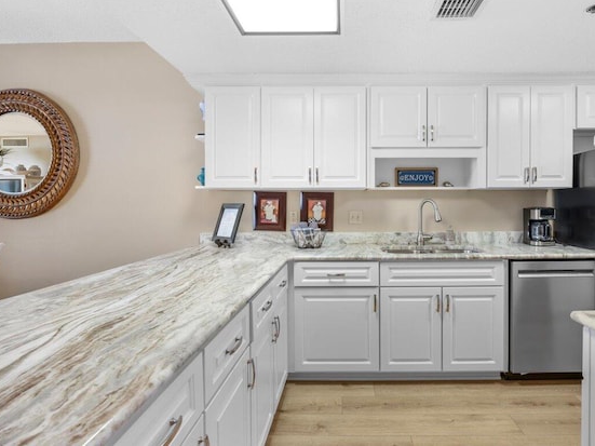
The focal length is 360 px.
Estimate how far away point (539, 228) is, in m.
2.902
